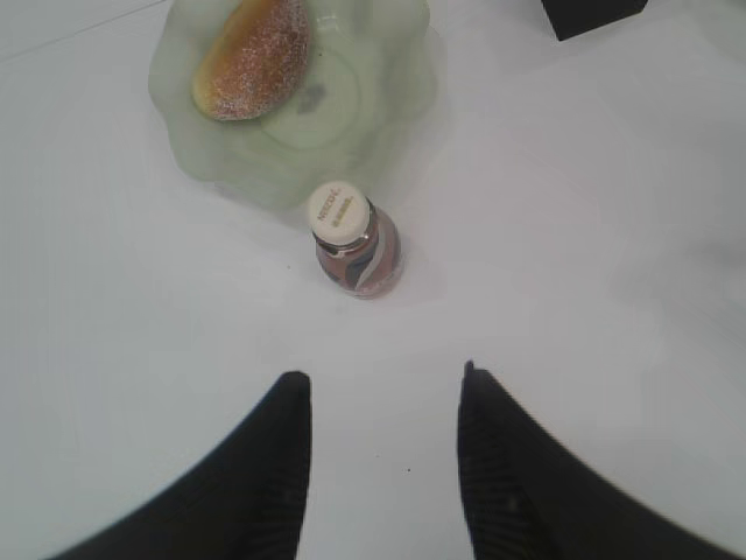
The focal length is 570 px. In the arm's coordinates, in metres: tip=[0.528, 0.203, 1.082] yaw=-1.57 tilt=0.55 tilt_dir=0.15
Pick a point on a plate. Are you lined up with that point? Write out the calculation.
Plate: pixel (368, 84)
Going straight down, the gripper lands at: (415, 377)
Offset right in the picture ≈ -0.038 m
Offset up in the picture ≈ 0.239 m
Picture right, in the arm's axes = (cos(yaw), sin(yaw)) = (cos(-1.57), sin(-1.57)) = (0.001, -1.000)
Picture up, in the arm's axes = (-sin(yaw), cos(yaw)) = (1.000, 0.001)
Move = offset right · picture right + offset up · picture up = -0.038 · (0.001, -1.000) + 0.239 · (1.000, 0.001) = (0.239, 0.038) m
Target = tip + move = (0.528, 0.203) + (0.239, 0.038) = (0.767, 0.241) m
Distance to move = √(0.239² + 0.038²) = 0.242 m
Lined up (within 0.02 m)? 0.242 ≥ 0.02, so no
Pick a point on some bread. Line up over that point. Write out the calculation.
Bread: pixel (252, 69)
Going straight down, the gripper lands at: (415, 377)
Offset right in the picture ≈ -0.119 m
Offset up in the picture ≈ 0.225 m
Picture right, in the arm's axes = (cos(yaw), sin(yaw)) = (cos(-1.57), sin(-1.57)) = (0.001, -1.000)
Picture up, in the arm's axes = (-sin(yaw), cos(yaw)) = (1.000, 0.001)
Move = offset right · picture right + offset up · picture up = -0.119 · (0.001, -1.000) + 0.225 · (1.000, 0.001) = (0.225, 0.119) m
Target = tip + move = (0.528, 0.203) + (0.225, 0.119) = (0.753, 0.322) m
Distance to move = √(0.225² + 0.119²) = 0.255 m
Lined up before moving (within 0.02 m)? 0.255 ≥ 0.02, so no
